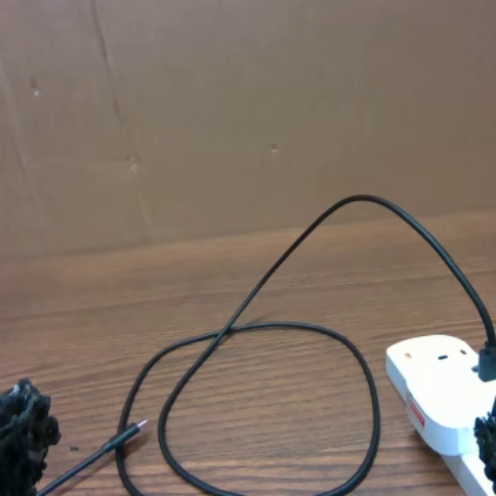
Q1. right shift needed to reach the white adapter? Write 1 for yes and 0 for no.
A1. 1

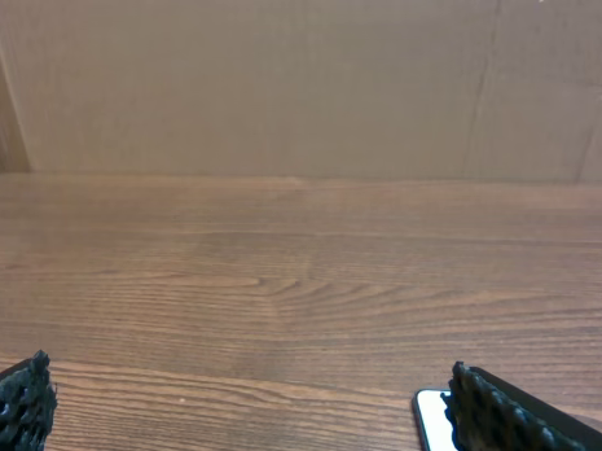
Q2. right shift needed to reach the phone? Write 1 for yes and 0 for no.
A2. 1

